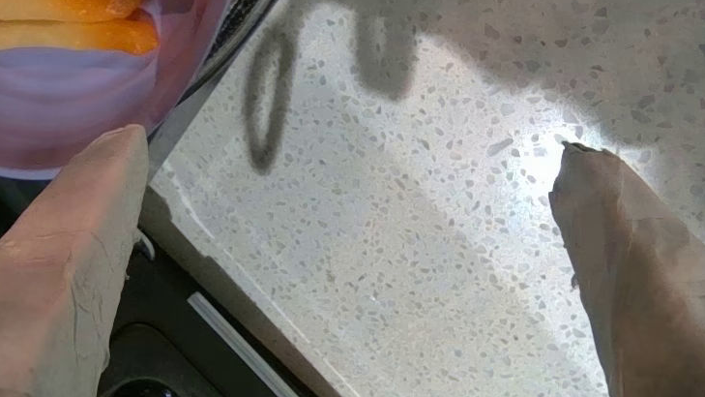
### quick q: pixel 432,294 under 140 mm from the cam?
No

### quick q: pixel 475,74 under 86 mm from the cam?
No

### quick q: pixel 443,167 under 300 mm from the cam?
Yes

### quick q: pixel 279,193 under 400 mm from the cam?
Yes

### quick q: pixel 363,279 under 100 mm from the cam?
No

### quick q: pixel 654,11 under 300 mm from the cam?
Yes

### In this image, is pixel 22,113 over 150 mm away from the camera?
Yes

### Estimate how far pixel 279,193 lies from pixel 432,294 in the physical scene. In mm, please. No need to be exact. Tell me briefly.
Roughly 71 mm in a straight line.

